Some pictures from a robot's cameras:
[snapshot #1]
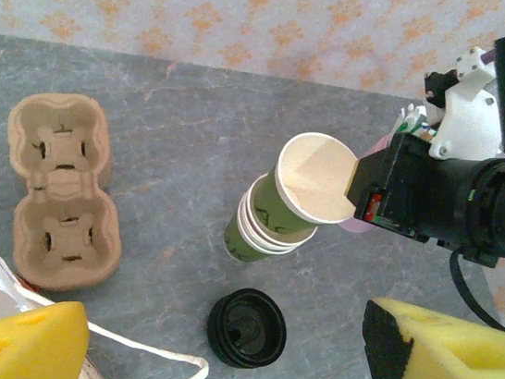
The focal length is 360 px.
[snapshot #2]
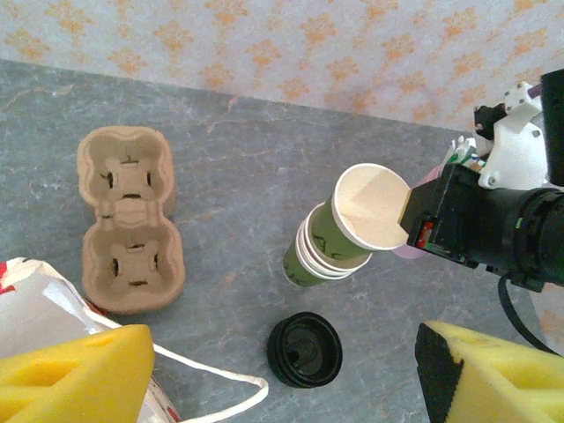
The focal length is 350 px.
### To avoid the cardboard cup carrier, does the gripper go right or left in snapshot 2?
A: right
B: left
A

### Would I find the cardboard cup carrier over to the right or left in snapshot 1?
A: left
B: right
A

